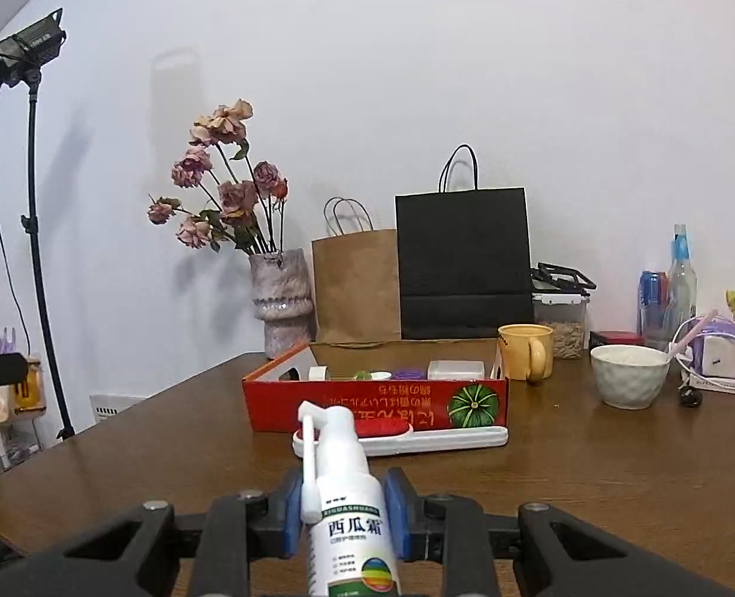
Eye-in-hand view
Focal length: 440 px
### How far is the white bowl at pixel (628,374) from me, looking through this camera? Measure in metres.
approx. 0.483 metres

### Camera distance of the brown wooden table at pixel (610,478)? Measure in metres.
approx. 0.348 metres

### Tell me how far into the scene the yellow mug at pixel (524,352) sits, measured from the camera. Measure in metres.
approx. 0.660 metres

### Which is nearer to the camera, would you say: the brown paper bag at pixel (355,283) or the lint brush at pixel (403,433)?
the lint brush

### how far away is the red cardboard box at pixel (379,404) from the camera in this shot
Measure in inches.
approx. 19.4 inches

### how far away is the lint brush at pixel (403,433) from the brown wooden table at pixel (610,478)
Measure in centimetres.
approx. 22.1 centimetres

